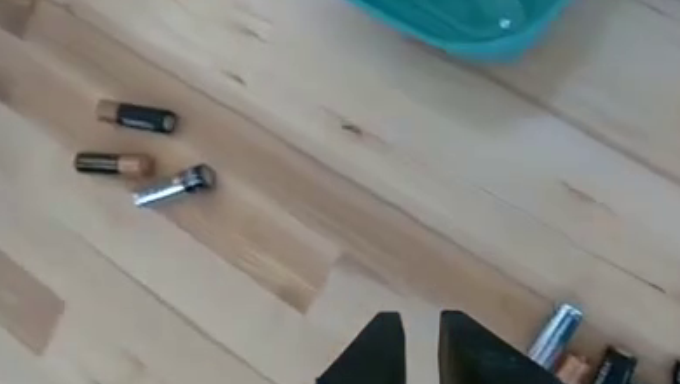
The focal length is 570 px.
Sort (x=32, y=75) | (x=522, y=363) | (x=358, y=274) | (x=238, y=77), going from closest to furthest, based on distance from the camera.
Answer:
(x=522, y=363), (x=358, y=274), (x=238, y=77), (x=32, y=75)

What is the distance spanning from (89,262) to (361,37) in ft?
0.724

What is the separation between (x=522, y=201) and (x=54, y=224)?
0.294 m

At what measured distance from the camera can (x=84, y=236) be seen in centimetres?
36.9

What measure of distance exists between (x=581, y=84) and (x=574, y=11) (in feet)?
0.114

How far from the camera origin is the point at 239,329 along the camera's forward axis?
0.328m

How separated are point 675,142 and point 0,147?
1.336 feet

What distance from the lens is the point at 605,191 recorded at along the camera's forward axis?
26.4 cm

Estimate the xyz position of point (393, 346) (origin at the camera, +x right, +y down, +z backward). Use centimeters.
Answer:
(0.9, 2.5, -8.9)

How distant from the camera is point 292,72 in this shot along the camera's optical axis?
0.323m

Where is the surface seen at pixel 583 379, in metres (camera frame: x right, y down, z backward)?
(0.114, 0.088, -0.255)

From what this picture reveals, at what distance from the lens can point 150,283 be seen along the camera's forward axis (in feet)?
1.150

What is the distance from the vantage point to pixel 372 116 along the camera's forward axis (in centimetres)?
30.6

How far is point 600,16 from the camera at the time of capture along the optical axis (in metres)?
0.268

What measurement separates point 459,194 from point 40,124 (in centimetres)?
27.7

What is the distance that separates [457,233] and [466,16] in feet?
0.350

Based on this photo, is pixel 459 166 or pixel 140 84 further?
pixel 140 84

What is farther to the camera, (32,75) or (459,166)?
(32,75)

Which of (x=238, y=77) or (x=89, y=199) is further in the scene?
(x=89, y=199)

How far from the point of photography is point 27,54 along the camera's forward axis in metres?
0.391

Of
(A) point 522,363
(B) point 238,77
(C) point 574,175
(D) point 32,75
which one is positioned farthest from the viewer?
(D) point 32,75

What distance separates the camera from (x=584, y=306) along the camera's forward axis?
26.4 cm

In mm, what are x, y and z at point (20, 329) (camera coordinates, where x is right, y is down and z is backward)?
(-217, 93, -386)
